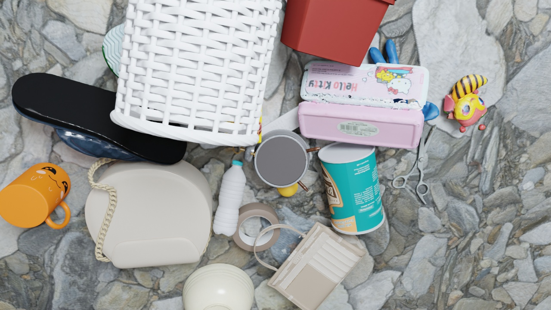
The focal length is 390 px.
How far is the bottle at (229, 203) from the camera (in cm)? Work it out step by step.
Edges: (238, 161), (222, 234)
Actual size ≈ 13.7 cm
Size in the image = √((238 − 222)² + (234 − 161)²) = 75 px
Depth = focal length × actual size ÷ size in the image = 390 × 13.7 ÷ 75 = 71.2 cm
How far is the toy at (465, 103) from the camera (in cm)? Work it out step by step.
Edges: (465, 75), (465, 131)
Actual size ≈ 10.1 cm
Size in the image = 131 − 75 = 56 px
Depth = focal length × actual size ÷ size in the image = 390 × 10.1 ÷ 56 = 70.3 cm
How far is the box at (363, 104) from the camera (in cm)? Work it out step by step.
Edges: (299, 93), (425, 104)
Actual size ≈ 20.9 cm
Size in the image = √((425 − 299)² + (104 − 93)²) = 126 px
Depth = focal length × actual size ÷ size in the image = 390 × 20.9 ÷ 126 = 64.7 cm
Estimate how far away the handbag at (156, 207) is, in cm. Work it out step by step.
Edges: (84, 211), (212, 211)
Actual size ≈ 22.7 cm
Size in the image = 212 − 84 = 128 px
Depth = focal length × actual size ÷ size in the image = 390 × 22.7 ÷ 128 = 69.2 cm
